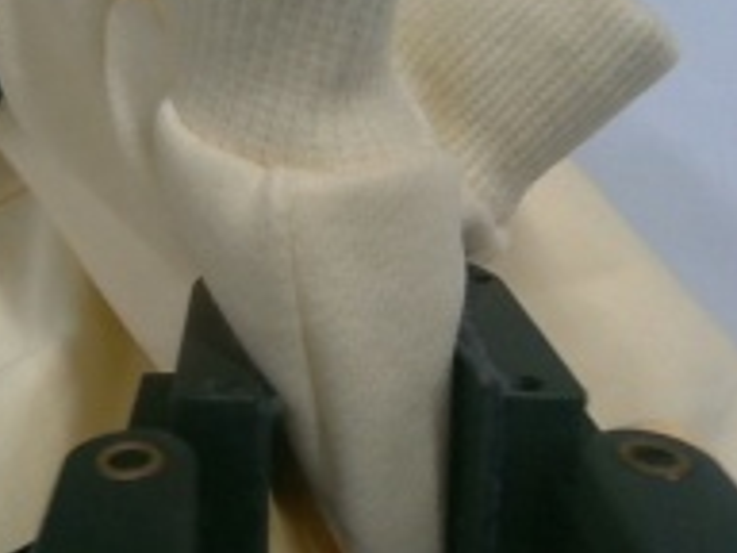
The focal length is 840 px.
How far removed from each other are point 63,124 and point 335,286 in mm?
54

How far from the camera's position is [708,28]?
249 millimetres

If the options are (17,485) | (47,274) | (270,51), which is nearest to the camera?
(270,51)

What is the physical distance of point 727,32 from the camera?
0.812 feet

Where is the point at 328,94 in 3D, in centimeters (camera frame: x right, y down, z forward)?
(-0.4, -1.6, 7.2)

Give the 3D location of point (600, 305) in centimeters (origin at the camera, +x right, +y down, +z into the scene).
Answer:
(4.7, 0.6, 17.9)

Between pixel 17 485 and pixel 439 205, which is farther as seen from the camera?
pixel 17 485

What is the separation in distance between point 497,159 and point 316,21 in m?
0.031

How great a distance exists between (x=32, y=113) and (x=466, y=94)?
62mm

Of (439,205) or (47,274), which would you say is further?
(47,274)

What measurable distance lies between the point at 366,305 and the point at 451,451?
0.018m

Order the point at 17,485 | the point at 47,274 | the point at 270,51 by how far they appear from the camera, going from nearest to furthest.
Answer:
the point at 270,51
the point at 17,485
the point at 47,274

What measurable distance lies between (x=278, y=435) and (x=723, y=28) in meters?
0.217

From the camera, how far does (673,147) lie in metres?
0.221

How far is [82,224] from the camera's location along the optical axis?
0.121 meters

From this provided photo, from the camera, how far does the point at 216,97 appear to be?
0.073 meters

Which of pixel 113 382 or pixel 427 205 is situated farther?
pixel 113 382

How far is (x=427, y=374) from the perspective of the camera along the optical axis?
0.267 feet

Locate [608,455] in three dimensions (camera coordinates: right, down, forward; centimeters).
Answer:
(2.0, 1.5, 7.4)

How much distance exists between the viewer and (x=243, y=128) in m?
0.073

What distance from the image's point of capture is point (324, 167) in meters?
0.074

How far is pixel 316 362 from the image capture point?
0.257ft
